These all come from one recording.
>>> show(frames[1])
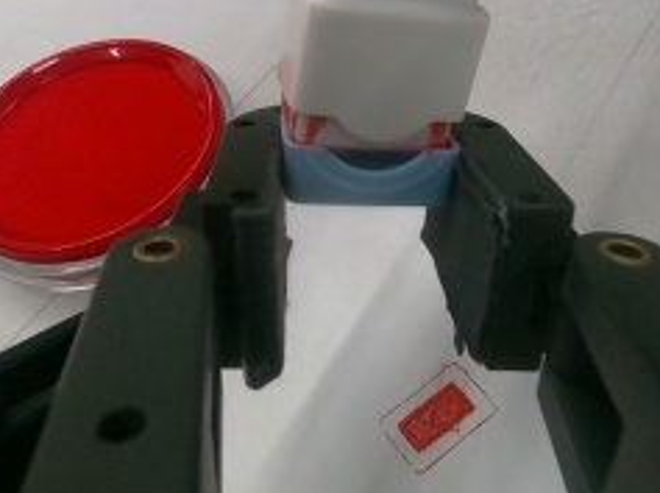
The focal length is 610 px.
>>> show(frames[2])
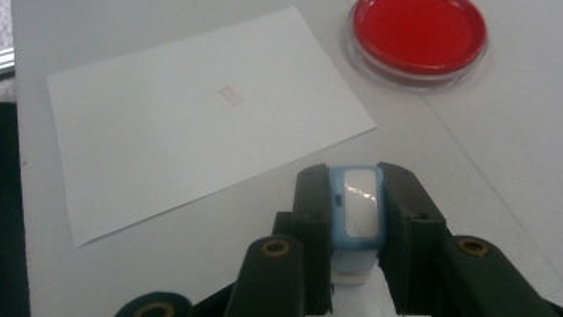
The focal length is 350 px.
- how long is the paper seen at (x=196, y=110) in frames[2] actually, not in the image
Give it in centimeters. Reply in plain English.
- Approximately 14.7 cm.
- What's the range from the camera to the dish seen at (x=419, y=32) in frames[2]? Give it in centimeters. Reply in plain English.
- Approximately 19.5 cm.
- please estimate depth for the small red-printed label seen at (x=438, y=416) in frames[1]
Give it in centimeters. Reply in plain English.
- Maybe 12.4 cm.
